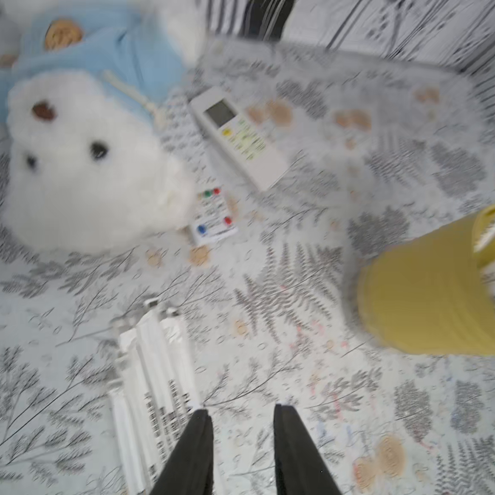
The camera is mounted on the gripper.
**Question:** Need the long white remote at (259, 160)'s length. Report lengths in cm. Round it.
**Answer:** About 13 centimeters, I think.

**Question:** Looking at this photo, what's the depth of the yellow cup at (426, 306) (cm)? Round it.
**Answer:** Approximately 23 centimeters.

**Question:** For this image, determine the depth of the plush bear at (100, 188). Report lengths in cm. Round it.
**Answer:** Depth: 20 centimeters.

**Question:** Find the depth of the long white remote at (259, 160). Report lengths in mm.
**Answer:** The camera is 337 millimeters from the long white remote at (259, 160).

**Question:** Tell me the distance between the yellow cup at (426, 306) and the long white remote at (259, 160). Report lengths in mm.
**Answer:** Straight line: 219 millimeters.

